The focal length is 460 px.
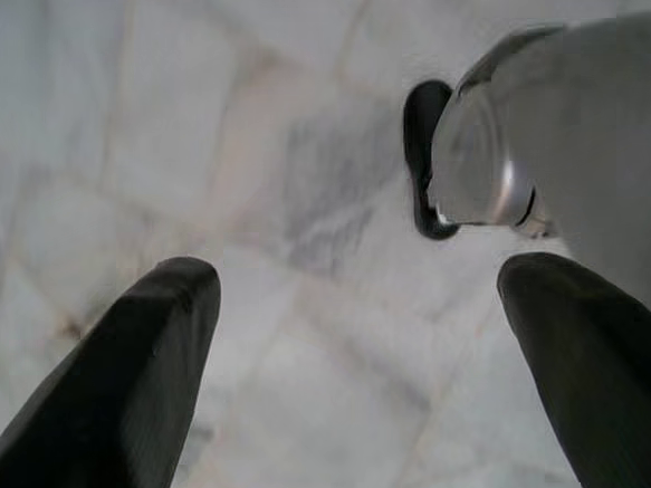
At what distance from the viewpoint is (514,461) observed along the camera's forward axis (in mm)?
656

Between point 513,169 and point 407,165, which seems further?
point 407,165

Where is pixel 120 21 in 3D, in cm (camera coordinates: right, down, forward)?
(-25.6, -27.8, 57.6)

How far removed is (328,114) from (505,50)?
36.3 centimetres

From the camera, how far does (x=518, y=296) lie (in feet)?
0.313

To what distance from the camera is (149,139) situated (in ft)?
1.997

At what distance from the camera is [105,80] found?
0.597m

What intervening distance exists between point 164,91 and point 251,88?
115 millimetres

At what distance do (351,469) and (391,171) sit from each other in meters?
0.450

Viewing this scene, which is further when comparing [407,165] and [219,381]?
[219,381]

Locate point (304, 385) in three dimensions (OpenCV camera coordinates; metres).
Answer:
(-0.031, 0.208, 0.666)

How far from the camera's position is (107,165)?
0.624 m

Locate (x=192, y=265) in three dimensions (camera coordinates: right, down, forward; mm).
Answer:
(-28, 5, 96)

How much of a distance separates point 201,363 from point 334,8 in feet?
1.802

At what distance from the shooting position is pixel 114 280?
0.659 meters

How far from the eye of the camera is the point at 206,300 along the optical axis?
90 mm

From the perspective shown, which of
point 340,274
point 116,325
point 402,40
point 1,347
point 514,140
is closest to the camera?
point 116,325

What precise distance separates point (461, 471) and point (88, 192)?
0.672 meters

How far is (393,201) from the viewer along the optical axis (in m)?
0.596

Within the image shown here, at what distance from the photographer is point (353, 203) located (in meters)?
0.602

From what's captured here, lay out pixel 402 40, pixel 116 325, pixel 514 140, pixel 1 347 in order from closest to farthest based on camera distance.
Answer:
pixel 116 325 < pixel 514 140 < pixel 402 40 < pixel 1 347

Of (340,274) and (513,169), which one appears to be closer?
(513,169)

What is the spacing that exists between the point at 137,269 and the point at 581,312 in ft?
2.153
